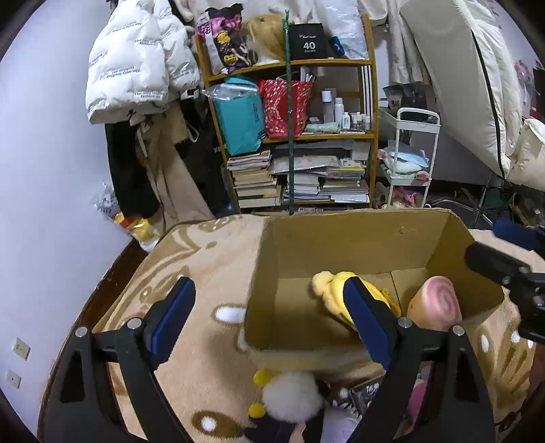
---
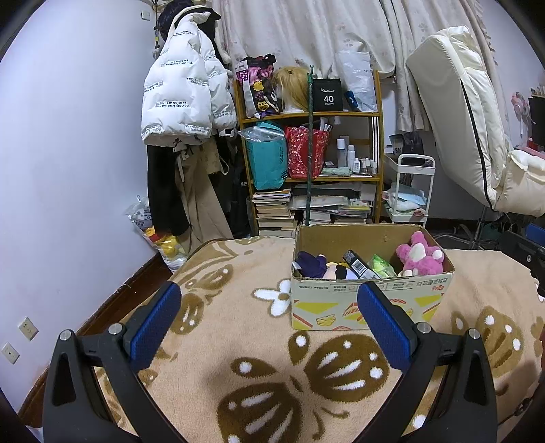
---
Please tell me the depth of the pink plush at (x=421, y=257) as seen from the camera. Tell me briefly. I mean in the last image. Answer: 26.5 centimetres, roughly.
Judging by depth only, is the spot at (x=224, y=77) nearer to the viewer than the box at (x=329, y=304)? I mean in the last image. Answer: no
